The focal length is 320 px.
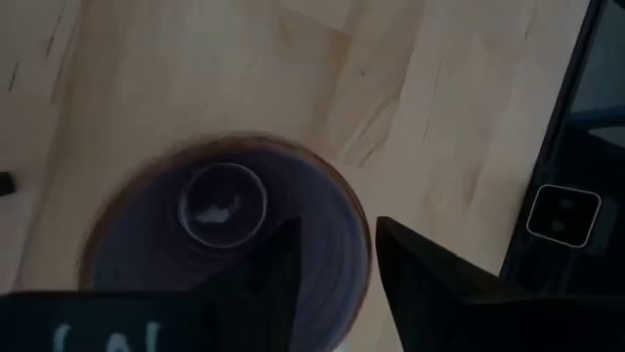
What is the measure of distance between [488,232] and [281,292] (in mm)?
250

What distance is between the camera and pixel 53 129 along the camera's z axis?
0.155 m

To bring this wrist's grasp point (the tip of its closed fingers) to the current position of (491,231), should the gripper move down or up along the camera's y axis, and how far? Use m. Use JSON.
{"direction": "down", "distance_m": 0.026}

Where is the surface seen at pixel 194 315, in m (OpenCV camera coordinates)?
(-0.013, 0.015, 0.034)

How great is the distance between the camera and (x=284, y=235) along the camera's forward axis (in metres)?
0.088

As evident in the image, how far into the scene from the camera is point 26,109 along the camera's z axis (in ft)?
0.494

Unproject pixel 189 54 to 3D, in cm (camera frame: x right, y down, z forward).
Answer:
(-6.8, -6.8, 17.1)

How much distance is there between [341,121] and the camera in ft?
0.679

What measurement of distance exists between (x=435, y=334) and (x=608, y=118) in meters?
0.350

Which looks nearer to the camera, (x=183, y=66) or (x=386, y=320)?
(x=183, y=66)

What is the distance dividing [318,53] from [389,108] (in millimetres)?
61

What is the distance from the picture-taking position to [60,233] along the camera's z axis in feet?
0.532

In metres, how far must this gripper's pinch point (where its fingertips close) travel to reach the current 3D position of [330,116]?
0.111

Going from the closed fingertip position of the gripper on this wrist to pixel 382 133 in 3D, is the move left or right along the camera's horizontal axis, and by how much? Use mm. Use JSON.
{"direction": "right", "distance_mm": 37}

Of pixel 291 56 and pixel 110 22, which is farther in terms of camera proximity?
pixel 291 56

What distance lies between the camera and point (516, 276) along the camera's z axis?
274 mm

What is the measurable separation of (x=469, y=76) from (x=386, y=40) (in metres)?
0.076

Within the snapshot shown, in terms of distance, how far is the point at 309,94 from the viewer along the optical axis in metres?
0.197

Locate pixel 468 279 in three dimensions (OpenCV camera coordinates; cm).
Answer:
(3.1, 2.0, 6.4)

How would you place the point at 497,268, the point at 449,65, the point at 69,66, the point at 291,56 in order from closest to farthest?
the point at 69,66, the point at 291,56, the point at 449,65, the point at 497,268

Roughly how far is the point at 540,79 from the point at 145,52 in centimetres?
29.5

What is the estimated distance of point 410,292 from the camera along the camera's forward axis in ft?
0.256

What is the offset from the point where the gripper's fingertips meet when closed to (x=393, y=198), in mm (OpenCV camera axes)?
(47, -5, 119)

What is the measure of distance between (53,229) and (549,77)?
36.7cm

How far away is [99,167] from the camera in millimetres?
164

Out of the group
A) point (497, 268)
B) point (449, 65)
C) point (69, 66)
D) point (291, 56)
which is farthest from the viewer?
point (497, 268)
